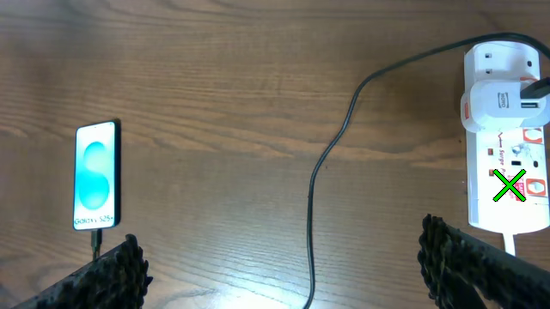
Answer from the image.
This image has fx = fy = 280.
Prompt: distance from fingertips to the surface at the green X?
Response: 300 mm

